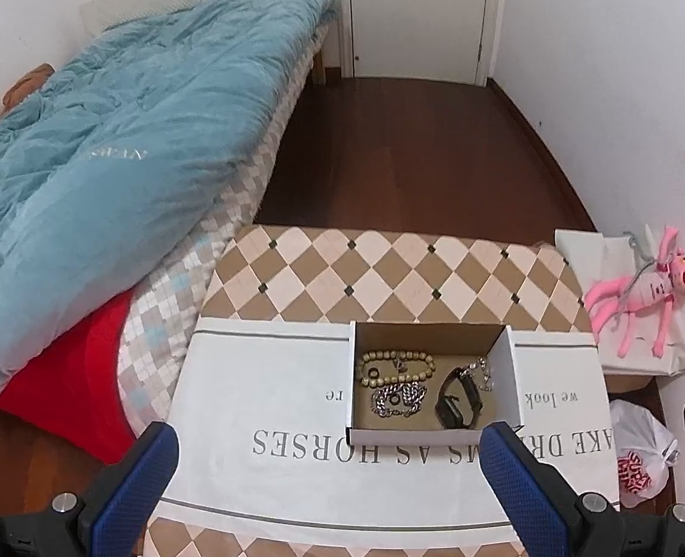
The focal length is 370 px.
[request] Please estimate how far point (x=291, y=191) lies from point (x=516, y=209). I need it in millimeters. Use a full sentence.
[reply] Going straight from point (x=291, y=191) to point (x=516, y=209) covers 872 millimeters.
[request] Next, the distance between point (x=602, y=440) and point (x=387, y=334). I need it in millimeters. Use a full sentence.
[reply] Point (x=602, y=440) and point (x=387, y=334) are 327 millimeters apart.
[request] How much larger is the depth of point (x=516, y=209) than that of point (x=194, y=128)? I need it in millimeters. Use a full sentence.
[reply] Behind point (x=194, y=128), at a greater camera distance, sits point (x=516, y=209), by 775 millimeters.
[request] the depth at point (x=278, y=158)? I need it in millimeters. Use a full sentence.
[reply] The range from the camera to point (x=278, y=158) is 1513 millimeters.
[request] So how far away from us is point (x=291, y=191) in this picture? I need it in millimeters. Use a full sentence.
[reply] Measured from the camera, point (x=291, y=191) is 1366 millimeters away.
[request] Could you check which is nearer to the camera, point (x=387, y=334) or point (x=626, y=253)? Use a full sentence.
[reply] Of point (x=387, y=334) and point (x=626, y=253), the shallower in depth is point (x=387, y=334).
